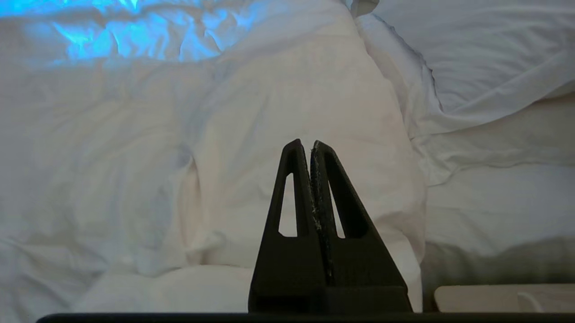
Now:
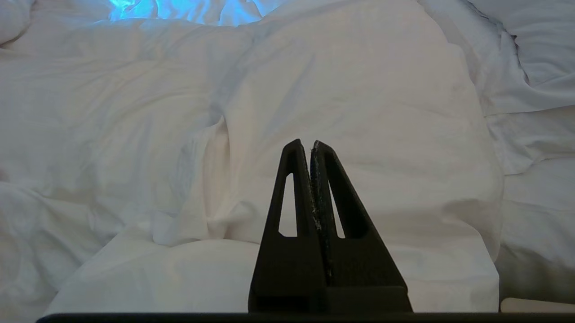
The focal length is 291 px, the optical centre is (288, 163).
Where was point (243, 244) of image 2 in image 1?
[221, 267]
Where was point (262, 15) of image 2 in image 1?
[221, 50]
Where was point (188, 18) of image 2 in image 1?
[150, 53]
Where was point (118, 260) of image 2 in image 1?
[110, 294]
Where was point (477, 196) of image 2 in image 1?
[405, 208]
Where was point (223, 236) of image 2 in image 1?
[200, 262]
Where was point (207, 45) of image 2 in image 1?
[170, 84]
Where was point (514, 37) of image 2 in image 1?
[431, 70]
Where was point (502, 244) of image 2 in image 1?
[430, 243]
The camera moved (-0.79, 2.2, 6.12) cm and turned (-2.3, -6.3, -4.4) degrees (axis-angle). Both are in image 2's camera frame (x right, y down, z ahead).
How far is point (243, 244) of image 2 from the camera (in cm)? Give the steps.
Match in image 1: (221, 267)
Lens distortion: small
Corrected for the turn = (221, 267) rotated by (2.3, 6.3, 4.4) degrees = (248, 248)
Parallax in x = 248 - 243 = 5 px, too small to triangulate
Depth by eye ≈ 27.7 cm
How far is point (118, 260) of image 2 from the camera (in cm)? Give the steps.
Match in image 1: (110, 294)
Lens distortion: small
Corrected for the turn = (110, 294) rotated by (2.3, 6.3, 4.4) degrees = (145, 261)
Parallax in x = 145 - 118 = 27 px
Pixels from centre = 145 - 288 = -143 px
Depth = (focal length × move right - pixels from centre × move ahead) / parallax = (291 × (-0.79) - (-143) × 6.12) / 27 = (-229.89 - (-875.16)) / 27 = 645.27 / 27 = 23.9 cm
